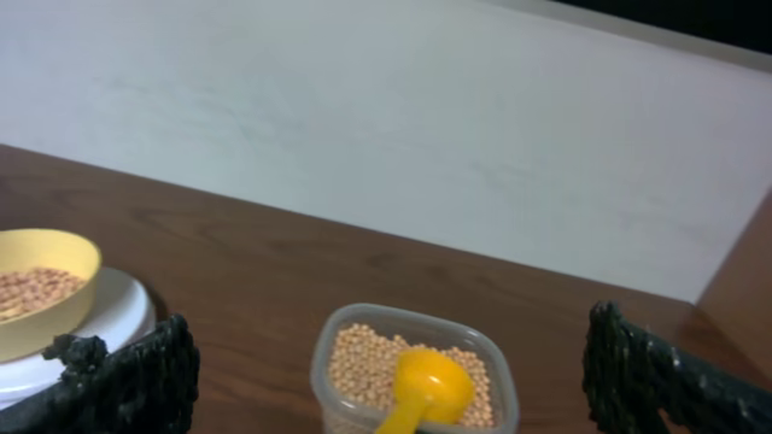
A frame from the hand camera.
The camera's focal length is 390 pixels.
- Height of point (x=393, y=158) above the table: 129mm.
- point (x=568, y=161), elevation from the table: 184mm.
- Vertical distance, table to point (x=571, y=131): 229mm.
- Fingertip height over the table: 232mm.
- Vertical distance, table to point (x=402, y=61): 267mm.
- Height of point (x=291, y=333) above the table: 0mm.
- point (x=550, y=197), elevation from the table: 122mm.
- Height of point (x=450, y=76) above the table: 262mm.
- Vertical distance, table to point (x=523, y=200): 108mm.
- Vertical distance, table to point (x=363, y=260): 0mm.
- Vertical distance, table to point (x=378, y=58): 263mm.
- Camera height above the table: 303mm.
